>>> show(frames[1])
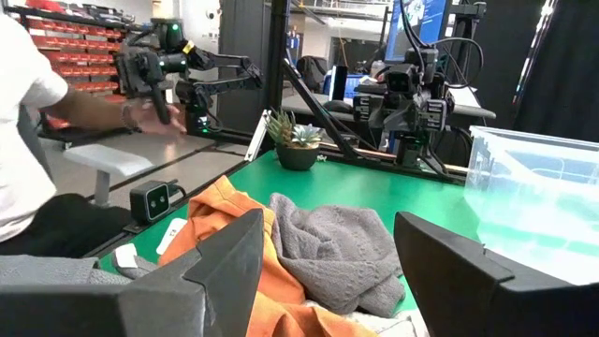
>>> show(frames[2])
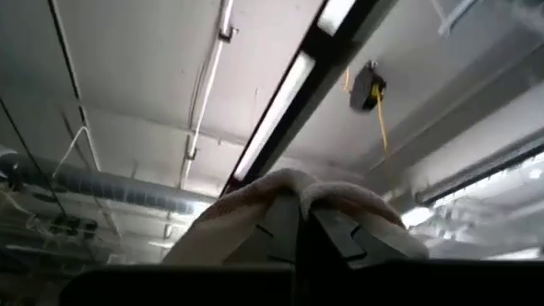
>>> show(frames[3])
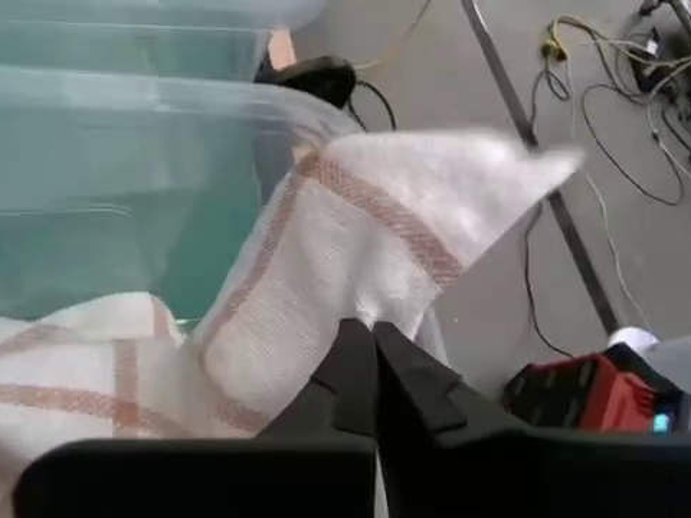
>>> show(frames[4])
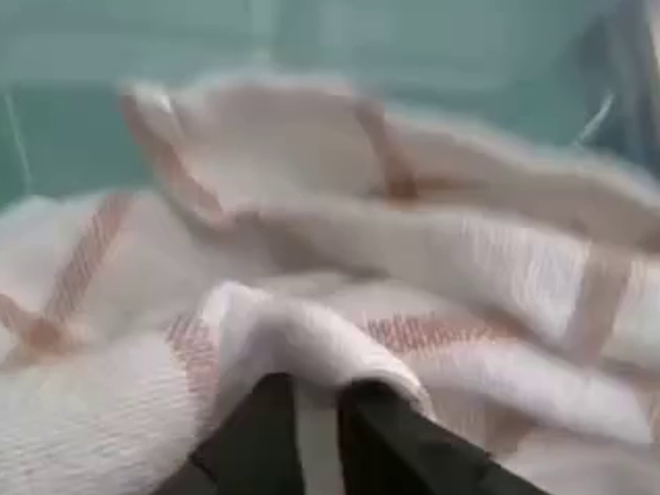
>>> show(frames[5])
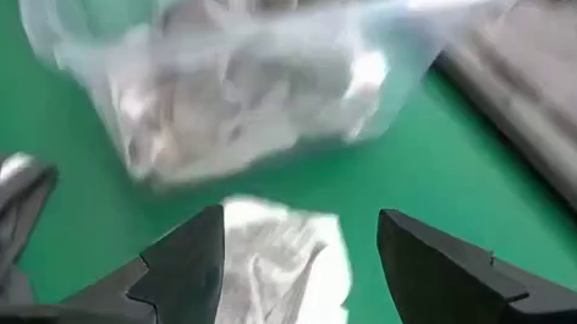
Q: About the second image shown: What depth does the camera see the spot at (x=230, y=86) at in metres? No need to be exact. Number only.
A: 2.69
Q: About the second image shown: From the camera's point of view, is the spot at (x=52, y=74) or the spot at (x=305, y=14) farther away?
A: spot at (x=52, y=74)
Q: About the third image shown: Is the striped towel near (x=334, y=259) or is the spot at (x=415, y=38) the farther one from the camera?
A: spot at (x=415, y=38)
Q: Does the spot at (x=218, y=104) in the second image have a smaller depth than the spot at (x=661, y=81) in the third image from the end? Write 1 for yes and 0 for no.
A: 0
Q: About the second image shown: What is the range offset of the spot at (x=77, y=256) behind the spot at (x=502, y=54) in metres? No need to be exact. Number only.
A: 2.88
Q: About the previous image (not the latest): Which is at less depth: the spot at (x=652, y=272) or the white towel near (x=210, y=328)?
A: white towel near (x=210, y=328)
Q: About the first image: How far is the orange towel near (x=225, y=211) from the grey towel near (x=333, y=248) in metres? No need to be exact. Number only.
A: 0.12
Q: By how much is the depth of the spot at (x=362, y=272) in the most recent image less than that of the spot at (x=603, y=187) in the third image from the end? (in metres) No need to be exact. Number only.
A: 1.51
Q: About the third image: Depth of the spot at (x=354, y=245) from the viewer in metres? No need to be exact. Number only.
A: 0.14
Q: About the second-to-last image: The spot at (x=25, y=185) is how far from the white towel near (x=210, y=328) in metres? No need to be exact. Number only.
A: 0.14
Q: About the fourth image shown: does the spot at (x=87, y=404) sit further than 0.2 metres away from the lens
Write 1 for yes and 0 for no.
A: 0
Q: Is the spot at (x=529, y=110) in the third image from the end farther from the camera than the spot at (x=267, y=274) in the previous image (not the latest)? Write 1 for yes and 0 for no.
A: 1
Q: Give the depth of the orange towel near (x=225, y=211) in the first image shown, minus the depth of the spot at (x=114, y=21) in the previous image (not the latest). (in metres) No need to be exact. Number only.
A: 0.08
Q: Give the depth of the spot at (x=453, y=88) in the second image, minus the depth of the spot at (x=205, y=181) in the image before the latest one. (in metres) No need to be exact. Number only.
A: 2.24
